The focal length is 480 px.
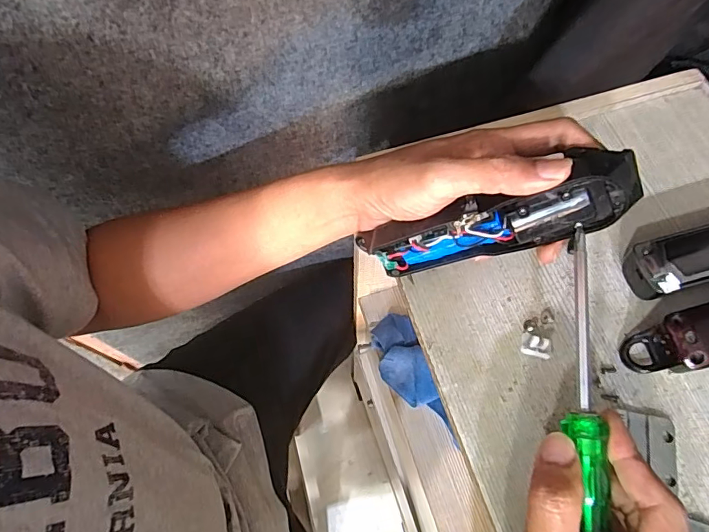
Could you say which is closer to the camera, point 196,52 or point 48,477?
point 48,477

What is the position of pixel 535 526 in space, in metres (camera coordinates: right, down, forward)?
(0.083, 0.120, 0.221)

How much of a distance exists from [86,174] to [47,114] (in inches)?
3.11

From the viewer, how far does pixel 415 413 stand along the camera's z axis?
1.841 ft

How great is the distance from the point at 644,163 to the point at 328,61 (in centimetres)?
26.9

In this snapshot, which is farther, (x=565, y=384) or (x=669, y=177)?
(x=669, y=177)

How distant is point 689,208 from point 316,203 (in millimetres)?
275

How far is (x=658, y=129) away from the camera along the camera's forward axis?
380 millimetres

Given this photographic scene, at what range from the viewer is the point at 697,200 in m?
0.357

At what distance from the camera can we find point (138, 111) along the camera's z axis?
399 millimetres

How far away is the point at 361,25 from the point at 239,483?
47.7cm

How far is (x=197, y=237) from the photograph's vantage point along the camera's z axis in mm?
368

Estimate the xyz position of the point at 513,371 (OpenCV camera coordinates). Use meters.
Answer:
(0.103, 0.069, 0.312)

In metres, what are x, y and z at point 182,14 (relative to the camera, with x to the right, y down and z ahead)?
(-0.122, -0.178, 0.339)

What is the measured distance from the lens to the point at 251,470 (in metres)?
0.550

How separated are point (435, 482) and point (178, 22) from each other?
0.509 metres

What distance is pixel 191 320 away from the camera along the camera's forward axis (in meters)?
0.822

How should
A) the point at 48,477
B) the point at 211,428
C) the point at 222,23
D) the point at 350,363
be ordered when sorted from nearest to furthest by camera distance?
the point at 48,477
the point at 222,23
the point at 211,428
the point at 350,363

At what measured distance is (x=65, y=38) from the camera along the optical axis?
0.325 metres

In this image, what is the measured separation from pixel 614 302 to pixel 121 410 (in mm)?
354

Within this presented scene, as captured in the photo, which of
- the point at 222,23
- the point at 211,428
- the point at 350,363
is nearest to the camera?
the point at 222,23

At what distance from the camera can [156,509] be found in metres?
0.336
